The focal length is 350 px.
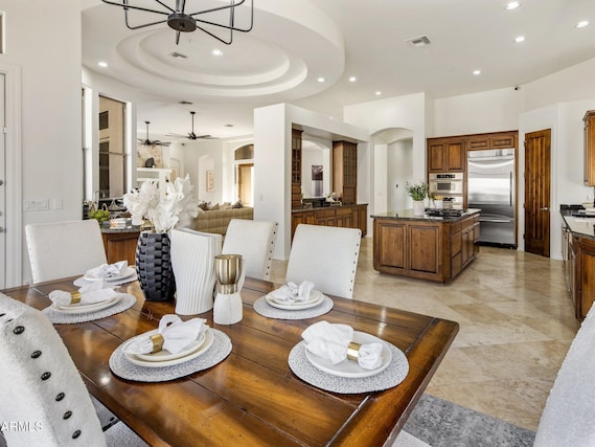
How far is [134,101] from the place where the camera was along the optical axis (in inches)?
267

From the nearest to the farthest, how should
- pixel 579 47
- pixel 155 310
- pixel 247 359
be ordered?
pixel 247 359
pixel 155 310
pixel 579 47

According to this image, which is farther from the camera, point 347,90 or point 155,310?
point 347,90

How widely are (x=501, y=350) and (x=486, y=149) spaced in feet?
18.7

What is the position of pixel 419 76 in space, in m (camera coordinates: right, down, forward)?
(2.25, -2.70, 6.48)

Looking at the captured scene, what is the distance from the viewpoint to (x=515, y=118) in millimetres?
7028

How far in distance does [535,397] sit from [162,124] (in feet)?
35.0

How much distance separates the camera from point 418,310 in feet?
11.7

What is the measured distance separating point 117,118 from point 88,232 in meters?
5.04

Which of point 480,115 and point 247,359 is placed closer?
point 247,359

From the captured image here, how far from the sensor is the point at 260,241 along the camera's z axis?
7.41 feet

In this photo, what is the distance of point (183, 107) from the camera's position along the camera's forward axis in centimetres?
834

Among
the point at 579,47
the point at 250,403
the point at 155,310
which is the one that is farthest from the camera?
the point at 579,47

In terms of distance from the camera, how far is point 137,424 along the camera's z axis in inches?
30.5

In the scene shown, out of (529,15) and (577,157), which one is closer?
(529,15)

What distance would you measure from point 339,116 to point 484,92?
3243 millimetres

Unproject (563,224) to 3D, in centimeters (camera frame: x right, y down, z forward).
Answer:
(381, 1, 502)

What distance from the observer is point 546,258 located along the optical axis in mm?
6098

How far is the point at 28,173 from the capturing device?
3244 millimetres

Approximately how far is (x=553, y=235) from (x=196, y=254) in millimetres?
6735

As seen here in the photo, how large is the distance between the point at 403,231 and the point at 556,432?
419cm

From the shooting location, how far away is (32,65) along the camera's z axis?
3.20 meters

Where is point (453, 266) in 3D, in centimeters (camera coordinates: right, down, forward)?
(203, 56, 456)
